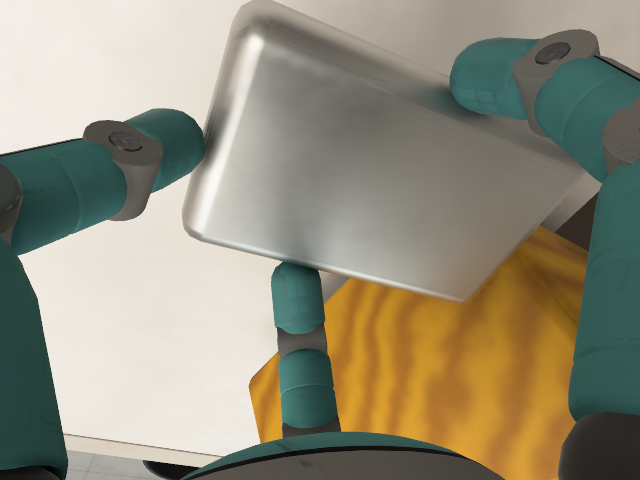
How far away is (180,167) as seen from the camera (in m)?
0.133

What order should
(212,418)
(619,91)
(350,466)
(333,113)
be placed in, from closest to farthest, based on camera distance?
(350,466) < (619,91) < (333,113) < (212,418)

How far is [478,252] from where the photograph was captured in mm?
185

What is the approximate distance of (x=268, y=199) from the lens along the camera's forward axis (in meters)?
0.159

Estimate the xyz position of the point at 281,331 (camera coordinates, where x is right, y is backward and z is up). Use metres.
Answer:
(-0.016, -0.183, -0.038)

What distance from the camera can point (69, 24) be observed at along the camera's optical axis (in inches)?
9.80

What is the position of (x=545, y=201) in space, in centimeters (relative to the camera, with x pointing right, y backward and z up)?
(8.7, -17.0, 1.5)

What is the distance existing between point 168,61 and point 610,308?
26.8 centimetres

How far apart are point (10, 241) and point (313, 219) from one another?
9.7 cm

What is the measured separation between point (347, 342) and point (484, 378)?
3.97 inches

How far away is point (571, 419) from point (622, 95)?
15.5 cm

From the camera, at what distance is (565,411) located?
19.5 centimetres

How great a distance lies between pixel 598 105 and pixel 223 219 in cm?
11.9

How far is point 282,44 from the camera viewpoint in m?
0.126

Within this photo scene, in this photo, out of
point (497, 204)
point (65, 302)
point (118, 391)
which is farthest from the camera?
point (118, 391)

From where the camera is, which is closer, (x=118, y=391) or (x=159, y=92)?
(x=159, y=92)

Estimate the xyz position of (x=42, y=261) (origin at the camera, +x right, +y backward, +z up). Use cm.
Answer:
(-22.5, -35.9, -1.7)

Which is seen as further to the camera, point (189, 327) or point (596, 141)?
point (189, 327)

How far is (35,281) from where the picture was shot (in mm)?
373

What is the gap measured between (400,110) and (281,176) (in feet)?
0.148

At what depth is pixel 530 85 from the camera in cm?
11.2

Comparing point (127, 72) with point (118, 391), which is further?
point (118, 391)

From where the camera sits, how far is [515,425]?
20.9cm
